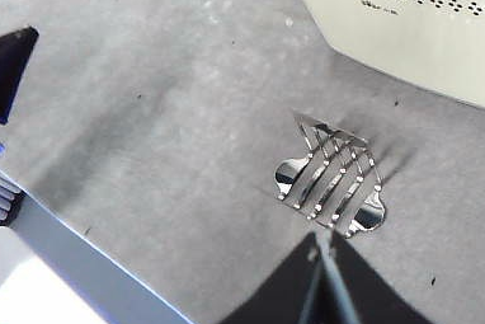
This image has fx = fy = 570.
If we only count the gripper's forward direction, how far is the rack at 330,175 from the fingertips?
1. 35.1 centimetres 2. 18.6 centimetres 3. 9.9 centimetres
1
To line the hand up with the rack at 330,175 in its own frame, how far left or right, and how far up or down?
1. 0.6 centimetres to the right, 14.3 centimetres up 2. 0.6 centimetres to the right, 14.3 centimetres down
2
